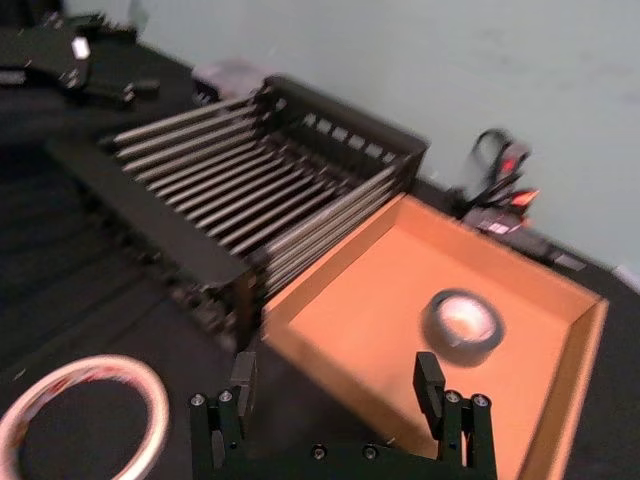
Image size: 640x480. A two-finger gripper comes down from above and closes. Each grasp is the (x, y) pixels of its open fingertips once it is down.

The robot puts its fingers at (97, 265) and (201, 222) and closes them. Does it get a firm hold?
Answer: Yes

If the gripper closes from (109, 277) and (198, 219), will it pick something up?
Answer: Yes

